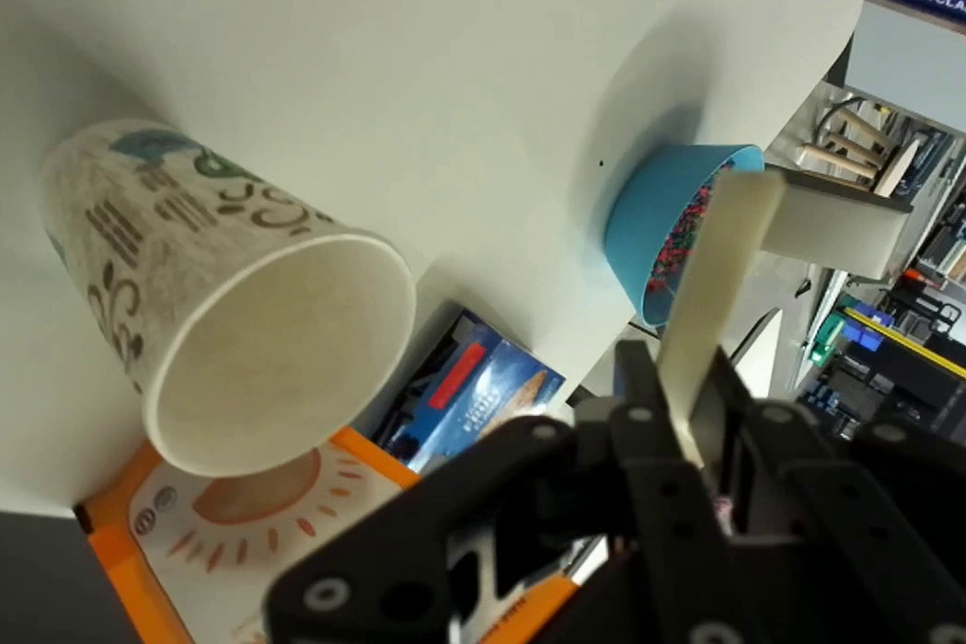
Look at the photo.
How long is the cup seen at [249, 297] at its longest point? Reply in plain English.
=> I'd put the cup seen at [249, 297] at 125 mm.
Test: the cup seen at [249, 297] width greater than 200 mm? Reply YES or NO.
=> NO.
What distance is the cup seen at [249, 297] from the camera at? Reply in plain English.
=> Its depth is about 251 mm.
